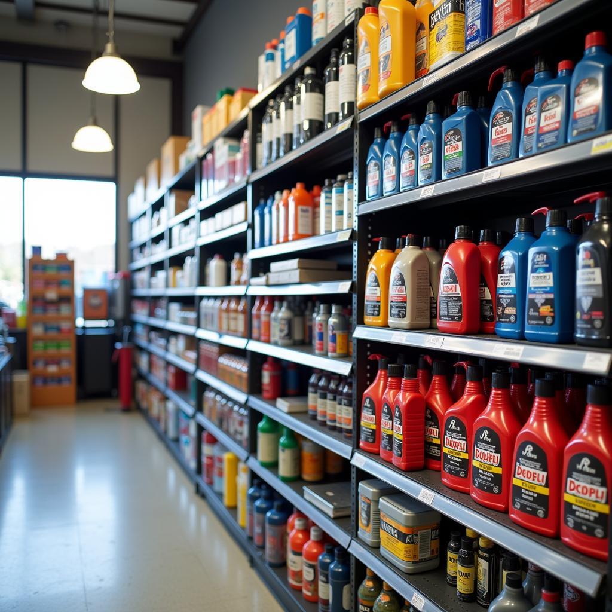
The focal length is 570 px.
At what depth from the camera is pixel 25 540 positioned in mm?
3496

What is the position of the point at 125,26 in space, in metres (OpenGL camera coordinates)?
(-2.58, 4.00, -8.15)

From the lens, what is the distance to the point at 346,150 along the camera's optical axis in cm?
278

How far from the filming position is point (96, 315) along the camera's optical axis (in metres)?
8.42

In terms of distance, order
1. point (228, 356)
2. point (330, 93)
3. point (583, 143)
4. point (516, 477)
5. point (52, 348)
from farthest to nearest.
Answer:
point (52, 348) → point (228, 356) → point (330, 93) → point (516, 477) → point (583, 143)

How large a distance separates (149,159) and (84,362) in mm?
3243

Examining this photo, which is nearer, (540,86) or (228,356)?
(540,86)

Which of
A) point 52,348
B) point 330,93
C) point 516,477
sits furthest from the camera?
point 52,348

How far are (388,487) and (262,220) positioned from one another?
5.79ft

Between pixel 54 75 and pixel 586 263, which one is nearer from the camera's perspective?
pixel 586 263

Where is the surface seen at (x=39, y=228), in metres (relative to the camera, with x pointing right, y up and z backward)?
(-3.89, 1.13, -8.30)

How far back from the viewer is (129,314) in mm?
8570

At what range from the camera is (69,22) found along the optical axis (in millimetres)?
8016

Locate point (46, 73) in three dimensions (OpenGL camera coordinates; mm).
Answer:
(-3730, 3344, -8172)

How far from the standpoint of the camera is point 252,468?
332 centimetres

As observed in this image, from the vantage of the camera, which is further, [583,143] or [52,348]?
[52,348]

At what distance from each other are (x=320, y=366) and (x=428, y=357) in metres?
0.57

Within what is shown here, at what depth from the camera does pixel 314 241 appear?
257cm

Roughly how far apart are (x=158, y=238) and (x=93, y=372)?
7.57 feet

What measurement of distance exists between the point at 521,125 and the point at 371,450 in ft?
4.03

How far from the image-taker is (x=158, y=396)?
6.52 m

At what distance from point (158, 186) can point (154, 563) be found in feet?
14.5

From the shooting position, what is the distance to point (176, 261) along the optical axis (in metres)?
6.29
